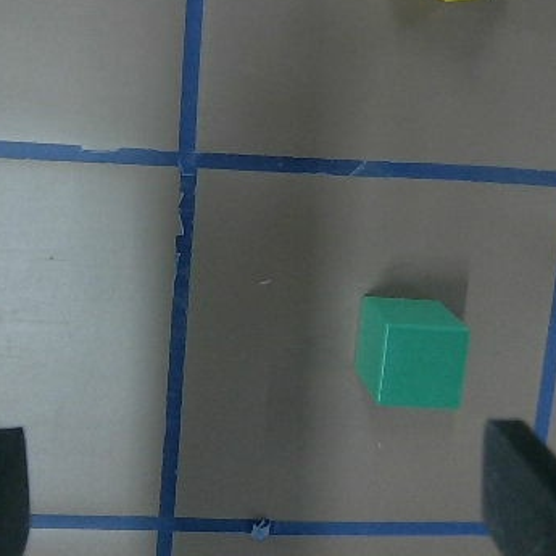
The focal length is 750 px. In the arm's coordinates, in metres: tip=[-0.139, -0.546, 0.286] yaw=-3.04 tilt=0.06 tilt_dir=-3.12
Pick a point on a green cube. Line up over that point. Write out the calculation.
Green cube: at (410, 353)
Going straight down, the gripper lands at: (186, 211)
Gap right in the image ≈ 0.121 m
Gap up in the image ≈ -0.077 m
Image right, in the arm's axes = (cos(yaw), sin(yaw)) = (cos(-3.04), sin(-3.04)) = (-0.995, -0.101)
Image up, in the arm's axes = (-sin(yaw), cos(yaw)) = (0.101, -0.995)
Move = gap right × image right + gap up × image up = 0.121 × (-0.995, -0.101) + (-0.077) × (0.101, -0.995) = (-0.128, 0.064) m
Target = tip + move = (-0.139, -0.546) + (-0.128, 0.064) = (-0.267, -0.482) m
Distance to move = √((-0.128)² + 0.064²) = 0.143 m
Lined up before moving (within 0.02 m)? 0.143 ≥ 0.02, so no
